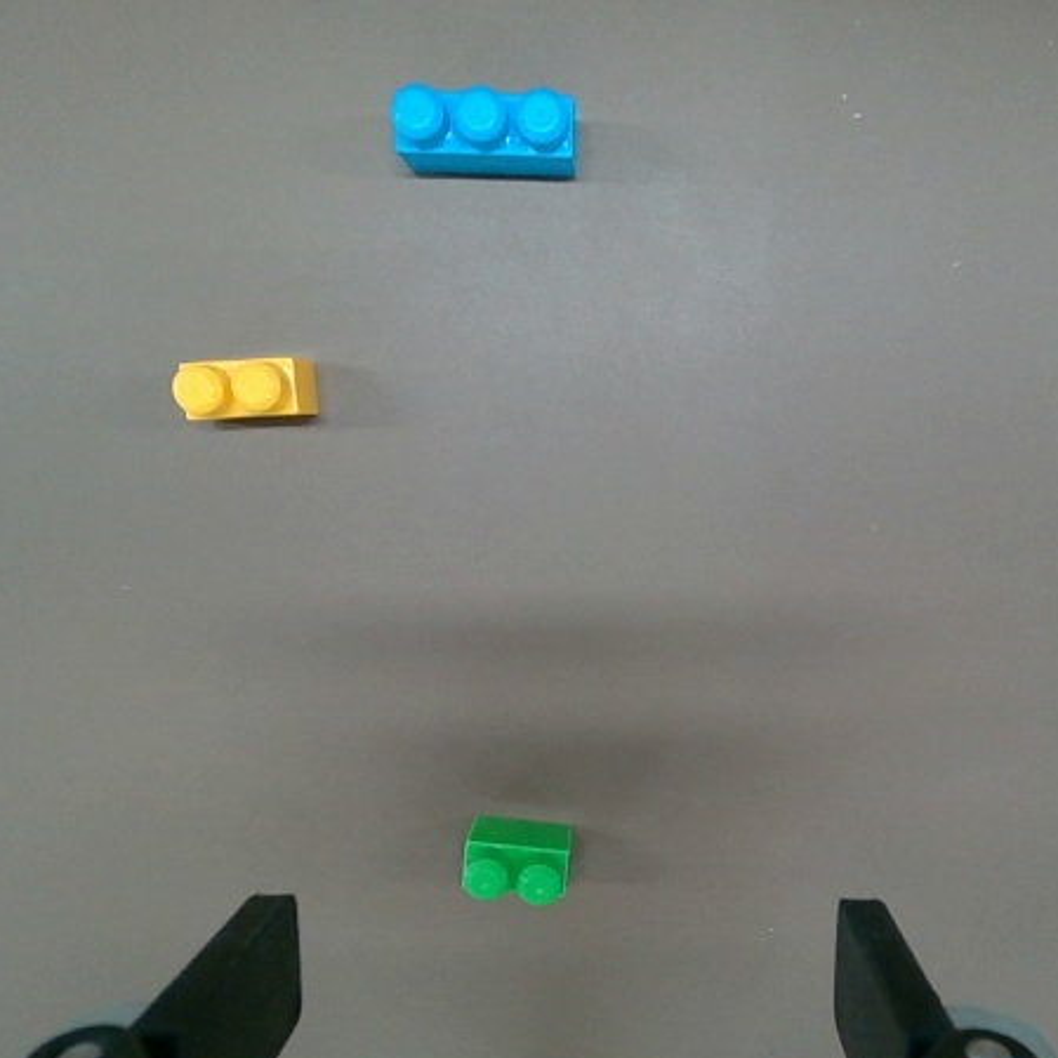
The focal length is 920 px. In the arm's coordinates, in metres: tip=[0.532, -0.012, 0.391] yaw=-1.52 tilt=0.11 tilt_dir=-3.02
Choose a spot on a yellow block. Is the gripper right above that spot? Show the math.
Yellow block: at (258, 387)
Spot straight below the gripper: (607, 551)
Offset right in the picture ≈ -0.184 m
Offset up in the picture ≈ 0.101 m
Picture right, in the arm's axes = (cos(yaw), sin(yaw)) = (cos(-1.52), sin(-1.52)) = (0.051, -0.999)
Picture up, in the arm's axes = (-sin(yaw), cos(yaw)) = (0.999, 0.051)
Move = offset right * picture right + offset up * picture up = -0.184 * (0.051, -0.999) + 0.101 * (0.999, 0.051) = (0.092, 0.189) m
Target = tip + move = (0.532, -0.012) + (0.092, 0.189) = (0.624, 0.177) m
Length of the move = sqrt(0.092^2 + 0.189^2) = 0.210 m
Lined up (within 0.02 m)? 0.210 >= 0.02, so no
